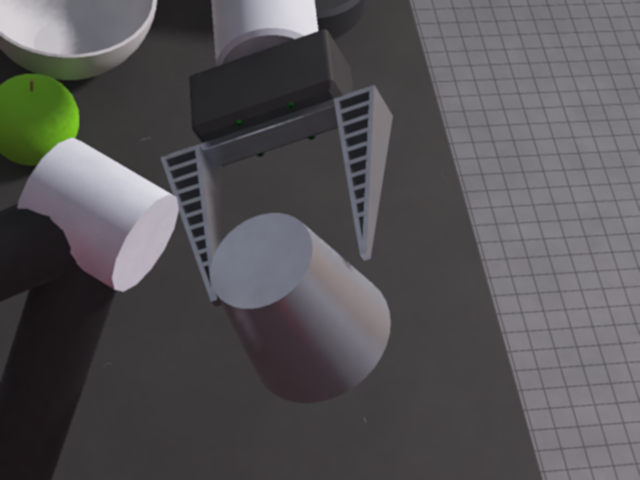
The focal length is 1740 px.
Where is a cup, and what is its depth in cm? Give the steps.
Pixel: (299, 309)
Opposite edges: (223, 239), (362, 379)
Apparent span = √((362 - 223)² + (379 - 239)²) = 197 px
Actual span ≈ 11.2 cm
Depth = focal length × actual span / apparent span = 1740 × 11.2 / 197 = 98.9 cm
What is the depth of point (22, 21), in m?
1.368
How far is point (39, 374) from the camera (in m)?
0.933
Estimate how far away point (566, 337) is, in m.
2.291
